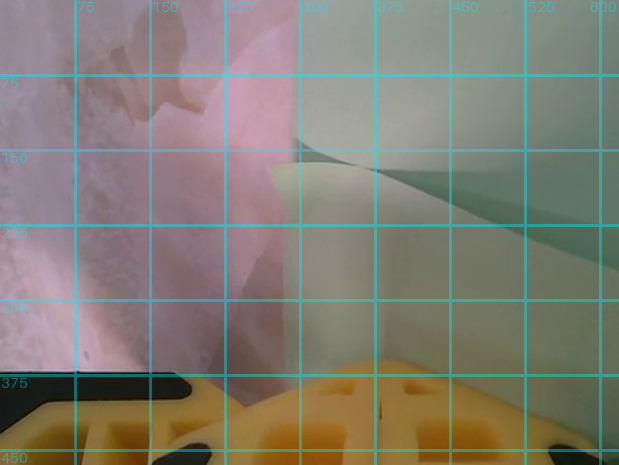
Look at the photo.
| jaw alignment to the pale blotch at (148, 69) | Left: 2.3 inches, up: 1.6 inches |
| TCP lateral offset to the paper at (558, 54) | Right: 0.8 inches |
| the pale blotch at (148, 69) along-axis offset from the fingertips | 2.5 inches |
